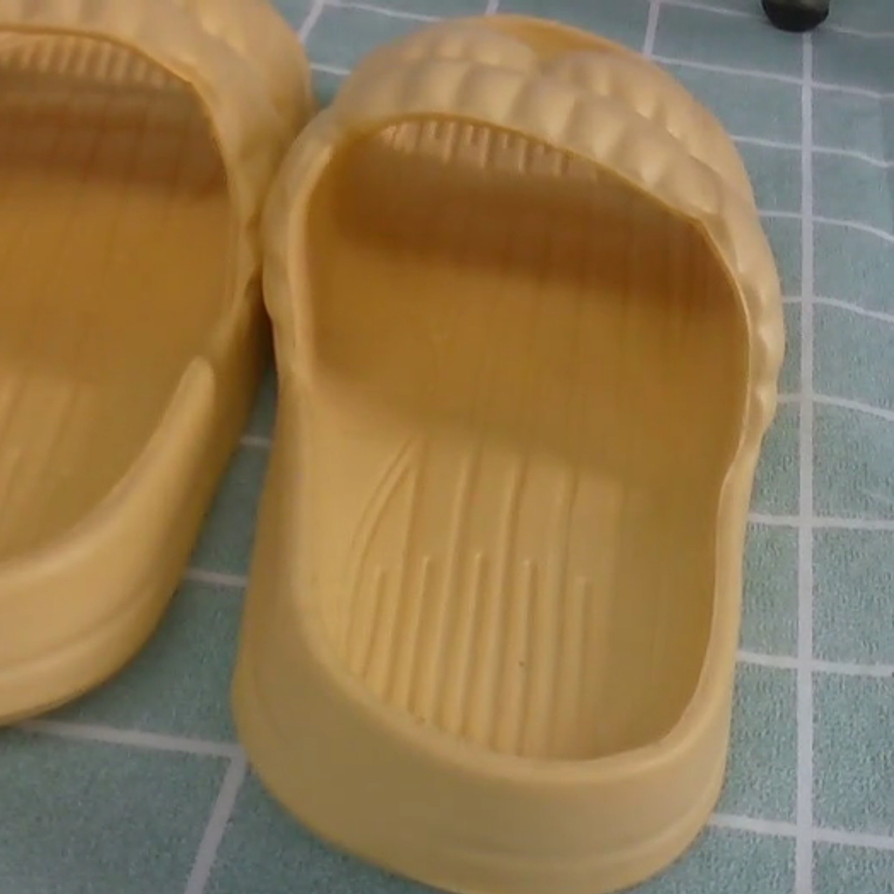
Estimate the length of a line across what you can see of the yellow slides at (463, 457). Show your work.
Physical size ≈ 8.6 cm
Edges: (274, 443), (752, 480)
Size in the image = √((752 - 274)² + (480 - 443)²) = 479 px
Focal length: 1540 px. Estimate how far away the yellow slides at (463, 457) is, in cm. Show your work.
Depth = focal length × physical size / size in the image = 1540 × 8.6 / 479 = 27.6 cm
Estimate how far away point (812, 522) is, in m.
0.314
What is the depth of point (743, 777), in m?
0.265
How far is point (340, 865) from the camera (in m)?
0.242
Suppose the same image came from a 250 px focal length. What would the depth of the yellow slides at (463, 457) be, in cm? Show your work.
Depth = focal length × physical size / size in the image = 250 × 8.6 / 479 = 4.5 cm
